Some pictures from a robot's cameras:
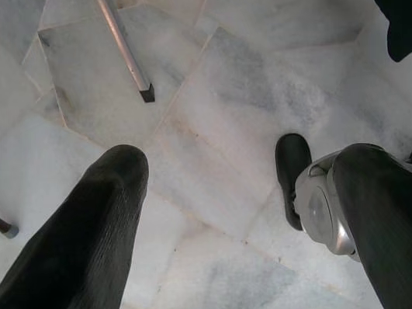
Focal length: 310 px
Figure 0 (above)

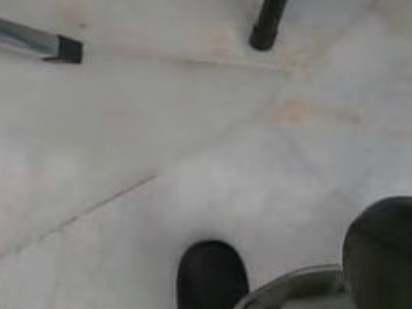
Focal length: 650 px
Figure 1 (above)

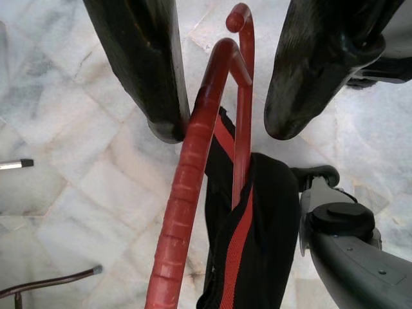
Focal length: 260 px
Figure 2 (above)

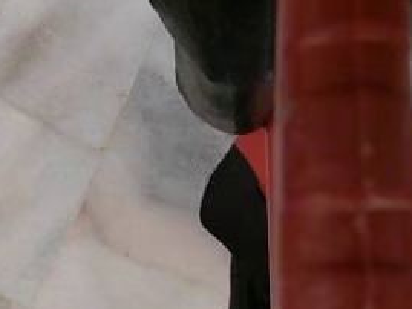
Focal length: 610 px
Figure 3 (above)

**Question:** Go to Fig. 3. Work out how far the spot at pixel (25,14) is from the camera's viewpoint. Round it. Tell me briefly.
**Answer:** Close to 0.77 metres.

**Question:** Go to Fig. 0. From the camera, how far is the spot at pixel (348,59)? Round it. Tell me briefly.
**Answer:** I'd estimate 0.58 metres.

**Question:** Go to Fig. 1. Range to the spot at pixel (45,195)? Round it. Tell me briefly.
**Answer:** The camera is 0.62 metres from the spot at pixel (45,195).

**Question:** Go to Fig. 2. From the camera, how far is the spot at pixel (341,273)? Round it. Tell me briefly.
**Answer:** Maybe 0.25 metres.

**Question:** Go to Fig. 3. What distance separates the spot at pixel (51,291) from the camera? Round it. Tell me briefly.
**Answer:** Roughly 0.86 metres.

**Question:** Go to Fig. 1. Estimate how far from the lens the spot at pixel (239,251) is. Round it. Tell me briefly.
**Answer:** The camera is 0.64 metres from the spot at pixel (239,251).

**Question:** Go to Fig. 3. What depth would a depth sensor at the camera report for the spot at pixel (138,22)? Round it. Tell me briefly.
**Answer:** The spot at pixel (138,22) sits about 0.74 metres away.

